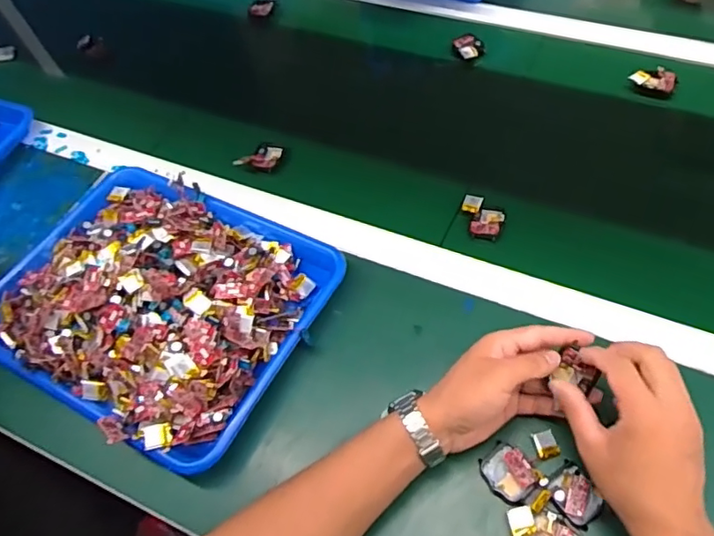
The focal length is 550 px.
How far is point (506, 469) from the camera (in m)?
0.455
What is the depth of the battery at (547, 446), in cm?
47.2
